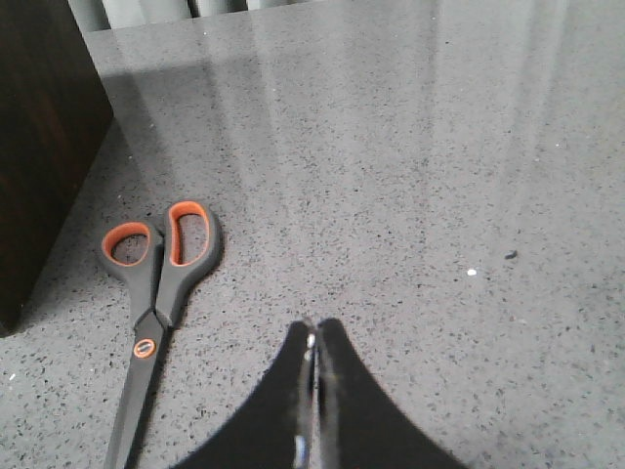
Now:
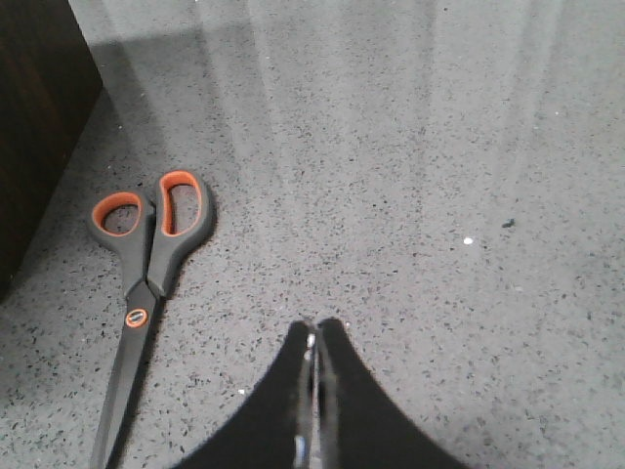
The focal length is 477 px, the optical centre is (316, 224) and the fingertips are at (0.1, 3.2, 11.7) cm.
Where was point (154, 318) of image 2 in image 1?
[161, 349]
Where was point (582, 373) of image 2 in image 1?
[587, 407]
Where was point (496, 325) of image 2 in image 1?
[500, 358]
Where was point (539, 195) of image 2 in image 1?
[541, 227]
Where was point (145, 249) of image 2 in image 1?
[153, 279]
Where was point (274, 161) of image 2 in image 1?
[280, 191]
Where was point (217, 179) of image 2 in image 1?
[224, 209]
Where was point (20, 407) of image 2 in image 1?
[28, 438]
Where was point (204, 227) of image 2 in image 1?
[212, 256]
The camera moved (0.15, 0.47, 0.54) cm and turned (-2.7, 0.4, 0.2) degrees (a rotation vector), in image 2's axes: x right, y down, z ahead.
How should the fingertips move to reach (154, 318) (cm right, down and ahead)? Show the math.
Same point in image 1: (161, 349)
Lens distortion: small
Without the rotation = (161, 349) rotated by (2.7, -0.4, -0.2) degrees = (159, 326)
Shift in y = 326 - 318 = 8 px, too small to triangulate
Depth: about 24.7 cm
Right of the camera = (x - centre x) * depth / focal length = (154 - 316) * 24.7 / 477 = -8.4 cm
Down from the camera = (y - centre y) * depth / focal length = (318 - 224) * 24.7 / 477 = 4.9 cm
From the fingertips = (right, down, depth) - fingertips = (-8.4, 4.9, 24.7) - (0.1, 3.2, 11.7) = (-8.5, 1.7, 13.0) cm
Between the fingers? no
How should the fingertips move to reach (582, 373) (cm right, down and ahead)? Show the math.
Same point in image 1: (587, 407)
Lens distortion: small
Without the rotation = (587, 407) rotated by (2.7, -0.4, -0.2) degrees = (579, 380)
Shift in y = 380 - 373 = 7 px, too small to triangulate
Depth: about 21.0 cm
Right of the camera = (x - centre x) * depth / focal length = (582 - 316) * 21.0 / 477 = 11.7 cm
Down from the camera = (y - centre y) * depth / focal length = (373 - 224) * 21.0 / 477 = 6.6 cm
From the fingertips = (right, down, depth) - fingertips = (11.7, 6.6, 21.0) - (0.1, 3.2, 11.7) = (11.6, 3.4, 9.3) cm
Between the fingers? no
